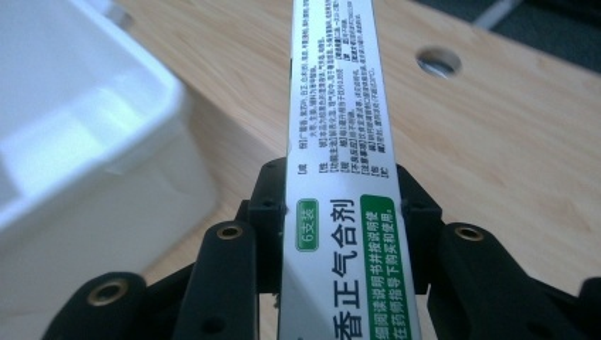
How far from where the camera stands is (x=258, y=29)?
38.8 cm

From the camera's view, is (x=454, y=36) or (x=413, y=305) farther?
(x=454, y=36)

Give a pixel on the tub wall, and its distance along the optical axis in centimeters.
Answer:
(85, 163), 13.5 centimeters

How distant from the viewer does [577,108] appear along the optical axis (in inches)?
12.02

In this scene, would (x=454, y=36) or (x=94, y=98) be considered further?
(x=454, y=36)

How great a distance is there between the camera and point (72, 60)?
305 mm

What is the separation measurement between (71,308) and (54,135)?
33.3 cm

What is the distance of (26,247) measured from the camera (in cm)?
13.8

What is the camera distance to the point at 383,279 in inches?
2.57

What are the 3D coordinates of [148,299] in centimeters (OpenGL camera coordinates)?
(-3.0, -2.6, -6.1)

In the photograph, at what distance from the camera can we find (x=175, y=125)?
0.158 metres

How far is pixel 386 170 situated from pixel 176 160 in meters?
0.138

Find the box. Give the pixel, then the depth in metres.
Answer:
(340, 184), 0.076 metres

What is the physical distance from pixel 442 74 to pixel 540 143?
117mm

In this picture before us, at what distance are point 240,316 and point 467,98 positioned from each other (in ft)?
1.105

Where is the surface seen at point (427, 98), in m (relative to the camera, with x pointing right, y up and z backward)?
(0.133, 0.075, -0.317)

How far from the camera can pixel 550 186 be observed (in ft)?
0.859

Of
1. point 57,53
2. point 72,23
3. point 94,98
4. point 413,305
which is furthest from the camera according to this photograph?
point 94,98

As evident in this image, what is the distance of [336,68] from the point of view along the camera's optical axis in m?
0.094
